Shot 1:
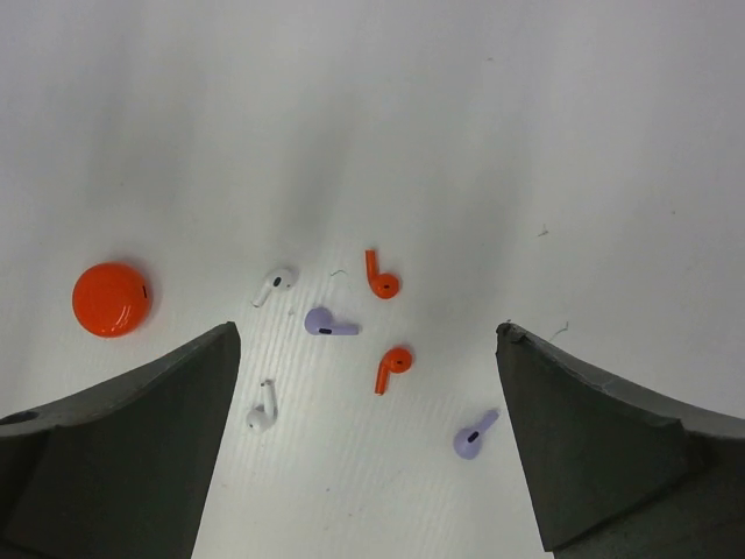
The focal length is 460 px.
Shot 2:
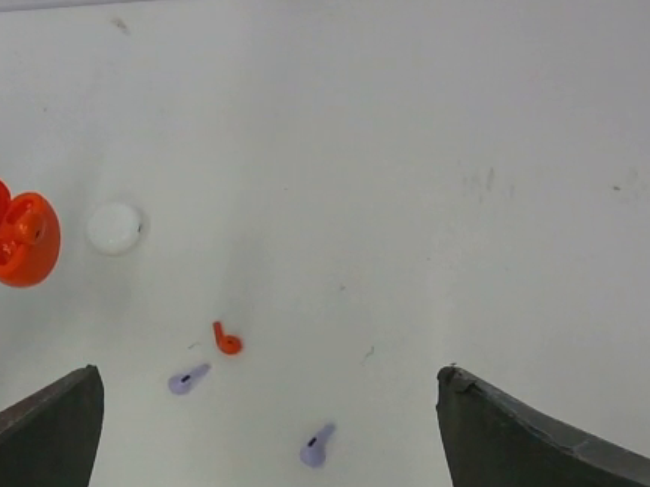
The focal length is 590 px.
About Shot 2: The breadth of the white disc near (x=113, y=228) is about 50 millimeters.
